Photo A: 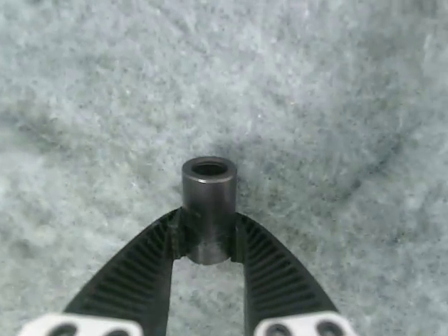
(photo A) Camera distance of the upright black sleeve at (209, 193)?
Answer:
Around 10.5cm.
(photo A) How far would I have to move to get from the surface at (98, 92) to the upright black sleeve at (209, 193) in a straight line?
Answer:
Roughly 5.8cm in a straight line.
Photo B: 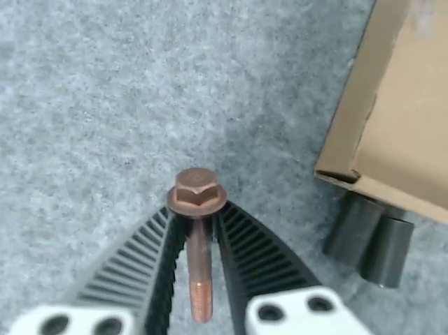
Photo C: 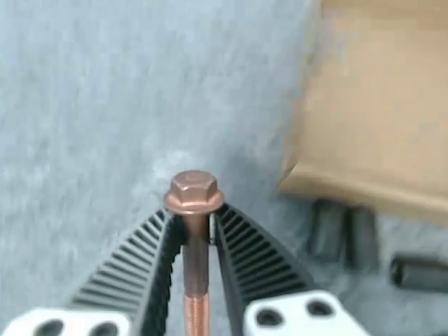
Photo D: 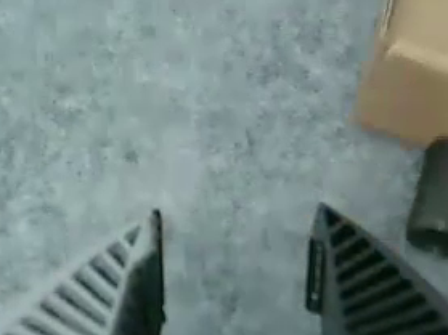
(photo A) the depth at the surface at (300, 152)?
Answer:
That's 12.6cm.
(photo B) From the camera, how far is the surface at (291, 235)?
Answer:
The depth is 16.9cm.
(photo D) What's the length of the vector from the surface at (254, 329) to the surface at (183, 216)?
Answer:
Looks like 3.6cm.
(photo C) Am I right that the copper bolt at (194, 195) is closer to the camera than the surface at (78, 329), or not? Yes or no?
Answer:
no
